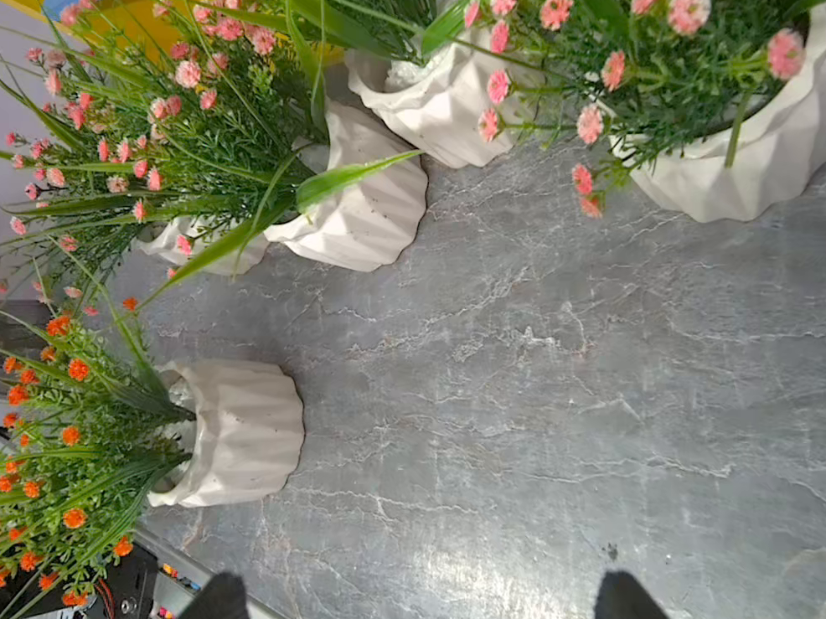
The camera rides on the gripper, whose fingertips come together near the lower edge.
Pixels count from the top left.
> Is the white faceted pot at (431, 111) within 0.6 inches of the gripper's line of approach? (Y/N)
N
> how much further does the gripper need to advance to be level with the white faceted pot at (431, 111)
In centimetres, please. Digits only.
23.6
